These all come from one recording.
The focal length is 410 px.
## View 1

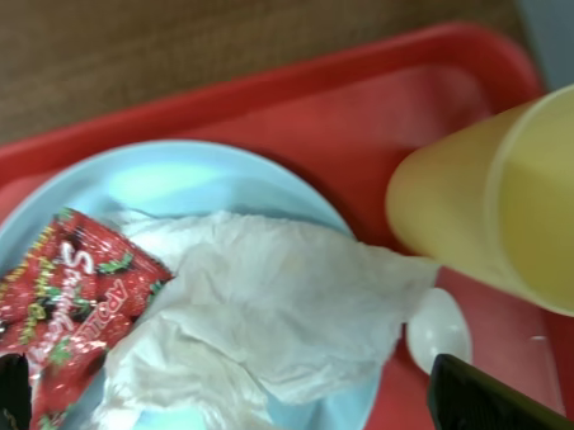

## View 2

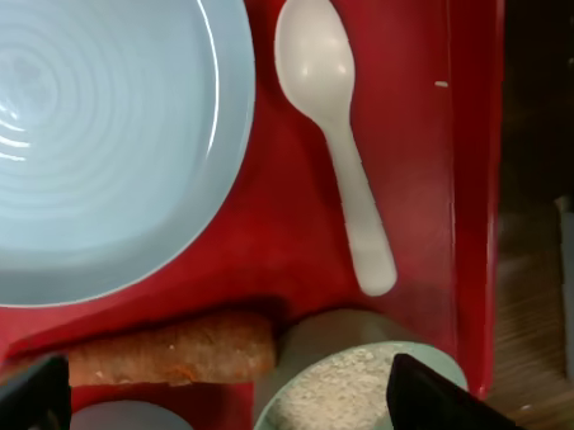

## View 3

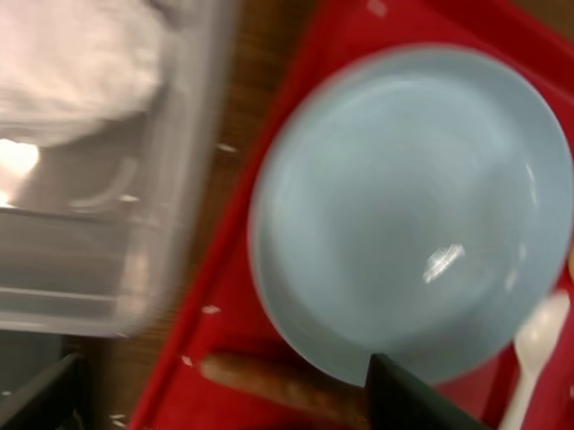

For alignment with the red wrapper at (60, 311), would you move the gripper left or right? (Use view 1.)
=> left
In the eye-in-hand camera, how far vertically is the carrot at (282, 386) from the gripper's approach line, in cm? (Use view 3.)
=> 10.5 cm down
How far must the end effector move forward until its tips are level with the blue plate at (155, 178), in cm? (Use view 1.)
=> approximately 10.9 cm
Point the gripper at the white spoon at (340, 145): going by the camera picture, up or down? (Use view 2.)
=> up
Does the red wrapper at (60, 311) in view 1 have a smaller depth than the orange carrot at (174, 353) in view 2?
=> yes
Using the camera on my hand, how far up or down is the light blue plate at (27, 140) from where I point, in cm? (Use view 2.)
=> 3.0 cm up
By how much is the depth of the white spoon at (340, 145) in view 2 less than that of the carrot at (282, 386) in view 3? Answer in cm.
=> 3.6 cm
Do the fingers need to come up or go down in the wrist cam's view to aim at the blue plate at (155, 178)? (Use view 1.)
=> up
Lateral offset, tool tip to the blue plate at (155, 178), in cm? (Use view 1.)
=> 3.5 cm left
